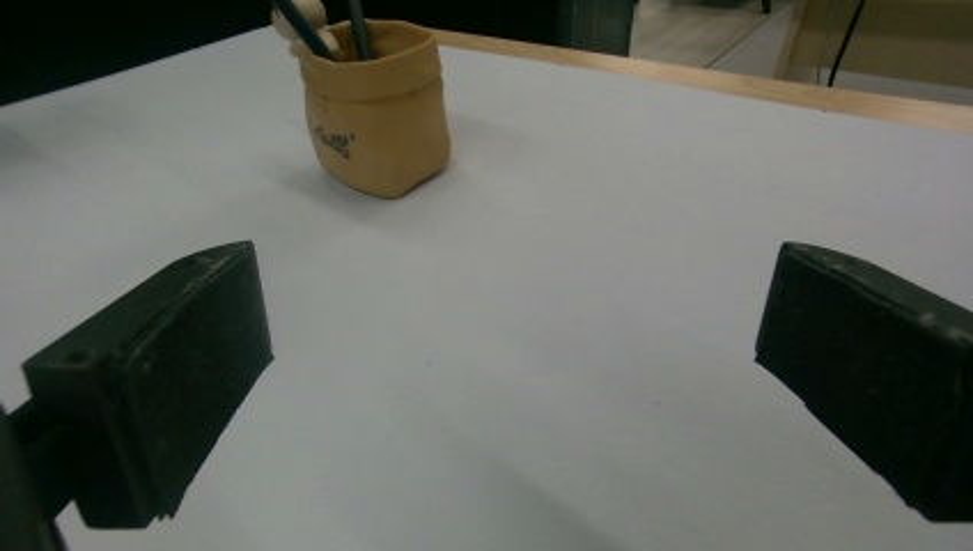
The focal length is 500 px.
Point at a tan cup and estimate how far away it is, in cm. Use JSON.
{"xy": [377, 109], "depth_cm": 24.9}
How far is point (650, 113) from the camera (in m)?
0.35
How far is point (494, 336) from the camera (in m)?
0.20
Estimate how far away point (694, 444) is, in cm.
15.8
